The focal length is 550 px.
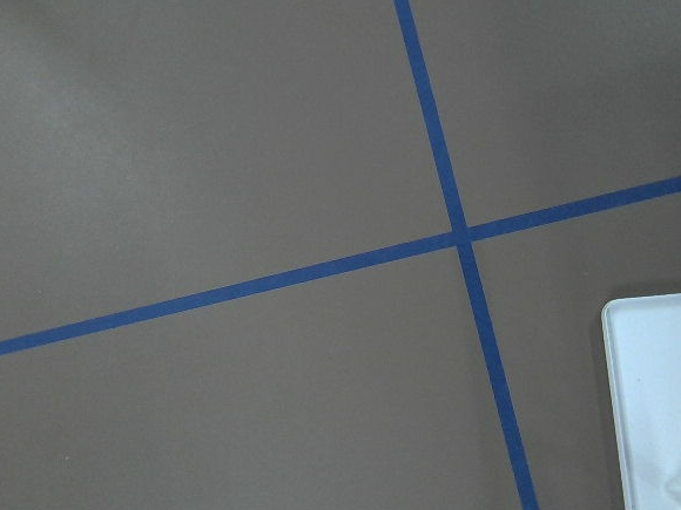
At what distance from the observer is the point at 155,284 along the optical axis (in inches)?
15.61

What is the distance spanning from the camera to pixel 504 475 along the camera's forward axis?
1.135 ft

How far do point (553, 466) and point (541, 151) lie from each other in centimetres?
20.5

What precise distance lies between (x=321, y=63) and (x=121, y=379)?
0.877 feet

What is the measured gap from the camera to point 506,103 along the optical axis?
36.9 centimetres

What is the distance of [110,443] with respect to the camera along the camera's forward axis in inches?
15.36

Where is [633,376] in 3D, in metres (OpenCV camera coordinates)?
(0.184, 0.077, 0.337)

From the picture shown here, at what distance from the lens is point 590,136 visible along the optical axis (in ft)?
1.176

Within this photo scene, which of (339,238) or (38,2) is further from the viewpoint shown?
(38,2)

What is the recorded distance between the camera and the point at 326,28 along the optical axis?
39.5 cm

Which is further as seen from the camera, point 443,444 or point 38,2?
point 38,2

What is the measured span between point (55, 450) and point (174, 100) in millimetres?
270

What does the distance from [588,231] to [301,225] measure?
0.630 ft

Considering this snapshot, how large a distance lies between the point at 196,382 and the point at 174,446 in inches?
1.84

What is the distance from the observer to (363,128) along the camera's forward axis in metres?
0.384

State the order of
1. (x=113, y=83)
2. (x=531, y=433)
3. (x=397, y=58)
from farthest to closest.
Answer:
(x=113, y=83), (x=397, y=58), (x=531, y=433)

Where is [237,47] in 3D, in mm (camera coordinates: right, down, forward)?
(-75, -152, 404)

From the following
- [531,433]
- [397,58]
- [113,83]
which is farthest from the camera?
[113,83]

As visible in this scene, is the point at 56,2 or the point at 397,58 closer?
the point at 397,58

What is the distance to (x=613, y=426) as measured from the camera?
0.338 metres

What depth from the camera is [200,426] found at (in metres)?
0.381

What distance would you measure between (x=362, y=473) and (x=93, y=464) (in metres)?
0.193

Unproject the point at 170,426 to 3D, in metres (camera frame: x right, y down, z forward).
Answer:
(-0.119, 0.120, 0.385)
